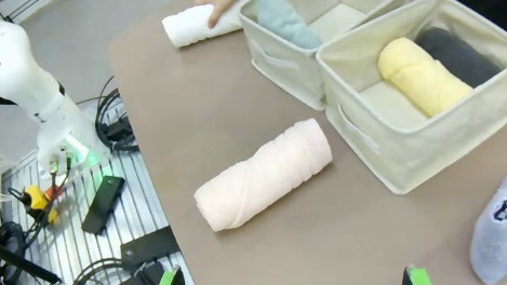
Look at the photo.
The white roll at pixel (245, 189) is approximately 73mm in width.
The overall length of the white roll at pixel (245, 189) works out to 212mm.
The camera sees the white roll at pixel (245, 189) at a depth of 564mm.
